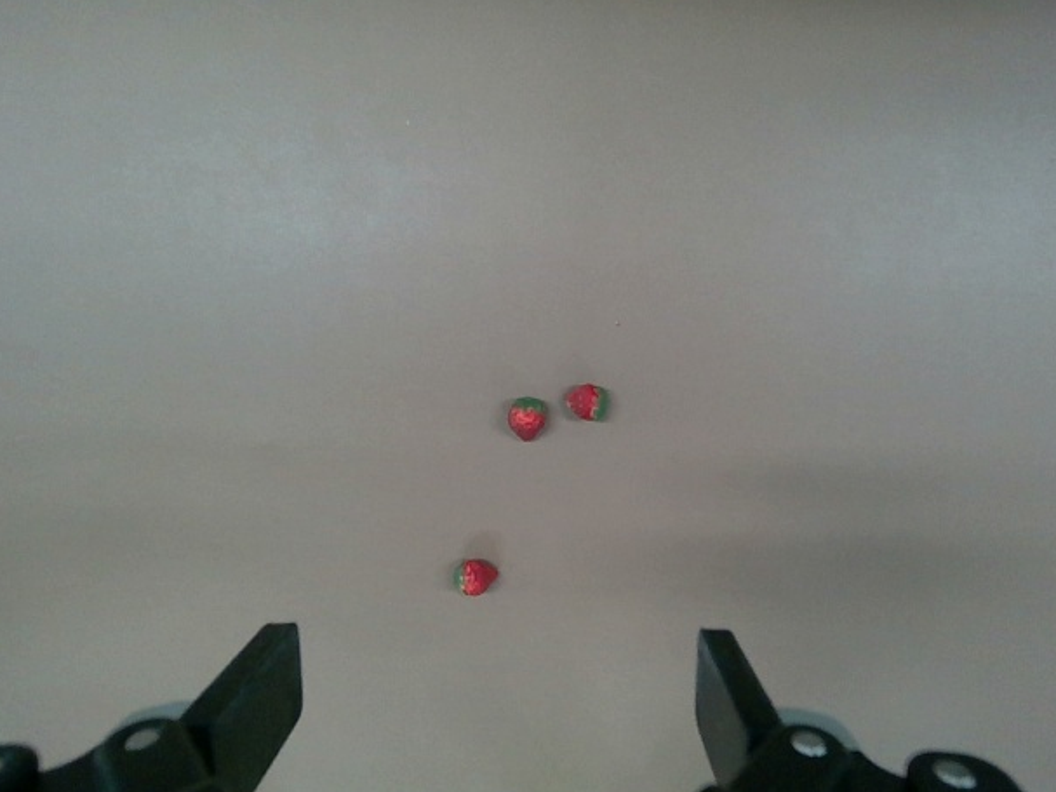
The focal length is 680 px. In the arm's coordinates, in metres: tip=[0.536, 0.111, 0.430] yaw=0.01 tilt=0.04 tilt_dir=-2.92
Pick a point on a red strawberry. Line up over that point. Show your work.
Red strawberry: at (528, 418)
Going straight down, the gripper lands at: (550, 402)
Gap right in the picture ≈ -0.019 m
Gap up in the picture ≈ -0.010 m
Picture right, in the arm's axes = (cos(yaw), sin(yaw)) = (cos(0.01), sin(0.01)) = (1.000, 0.010)
Picture up, in the arm's axes = (-sin(yaw), cos(yaw)) = (-0.010, 1.000)
Move = gap right * picture right + gap up * picture up = -0.019 * (1.000, 0.010) + (-0.010) * (-0.010, 1.000) = (-0.019, -0.010) m
New position = tip + move = (0.536, 0.111) + (-0.019, -0.010) = (0.517, 0.101) m
Length of the move = sqrt((-0.019)^2 + (-0.010)^2) = 0.021 m
Already lined up (within 0.02 m)? 0.021 >= 0.02, so no
